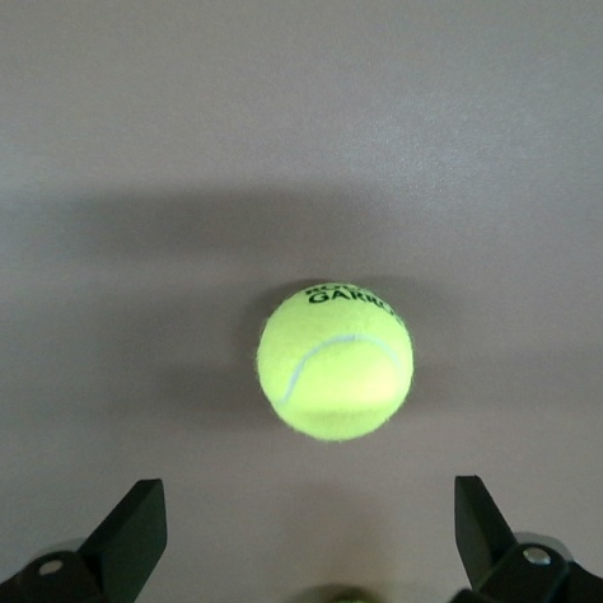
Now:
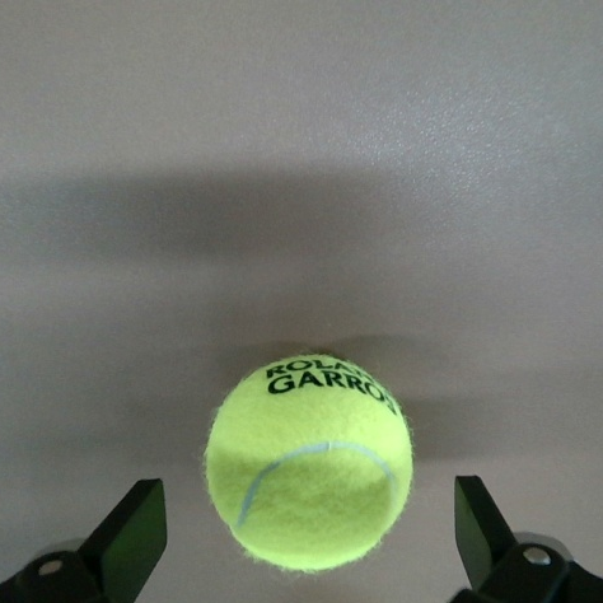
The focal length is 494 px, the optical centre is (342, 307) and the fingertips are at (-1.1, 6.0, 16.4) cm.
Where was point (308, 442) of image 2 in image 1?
[340, 333]
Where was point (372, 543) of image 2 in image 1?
[382, 420]
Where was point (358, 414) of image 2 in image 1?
[375, 318]
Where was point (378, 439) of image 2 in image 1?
[389, 338]
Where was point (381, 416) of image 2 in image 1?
[391, 323]
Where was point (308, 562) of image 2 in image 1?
[335, 430]
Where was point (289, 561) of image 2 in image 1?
[320, 429]
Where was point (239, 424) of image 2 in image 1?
[288, 324]
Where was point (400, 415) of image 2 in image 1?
[404, 326]
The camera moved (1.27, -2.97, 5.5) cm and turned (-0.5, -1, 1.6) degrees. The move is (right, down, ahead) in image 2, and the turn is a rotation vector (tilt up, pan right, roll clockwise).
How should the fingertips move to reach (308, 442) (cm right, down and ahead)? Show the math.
Match in image 1: (340, 333)
Lens distortion: small
With the camera's turn undone = (340, 333) rotated by (0.5, 1, -1.6) degrees = (349, 329)
Disparity in y = 329 - 442 = -113 px
Pixels from centre = 329 - 307 = 22 px
Depth = (focal length · move down - pixels from centre · move ahead) / disparity = (494 · (-2.97) - 22 · 5.5) / (-113) = (-1467.18 - 121) / (-113) = -1588.18 / (-113) = 14.1 cm
Right of the camera = (x - centre x) · depth / focal length = (308 - 342) · 14.1 / 494 = -1.0 cm
Down from the camera = (y - centre y) · depth / focal length = (442 - 307) · 14.1 / 494 = 3.9 cm
Offset = (right, down, depth) - fingertips = (-1.0, 3.9, 14.1) - (-1.1, 6.0, 16.4) = (0.1, -2.1, -2.3) cm
Between the fingers? no
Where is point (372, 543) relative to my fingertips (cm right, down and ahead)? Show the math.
Match in image 1: (382, 420)
Lens distortion: small
With the camera's turn undone = (382, 420) rotated by (0.5, 1, -1.6) degrees = (394, 414)
Disparity in y = 414 - 543 = -129 px
Pixels from centre = 414 - 307 = 107 px
Depth = (focal length · move down - pixels from centre · move ahead) / disparity = (494 · (-2.97) - 107 · 5.5) / (-129) = (-1467.18 - 588.5) / (-129) = -2055.68 / (-129) = 15.9 cm
Right of the camera = (x - centre x) · depth / focal length = (372 - 342) · 15.9 / 494 = 1.0 cm
Down from the camera = (y - centre y) · depth / focal length = (543 - 307) · 15.9 / 494 = 7.6 cm
Offset = (right, down, depth) - fingertips = (1.0, 7.6, 15.9) - (-1.1, 6.0, 16.4) = (2.1, 1.6, -0.5) cm
Between the fingers? maybe
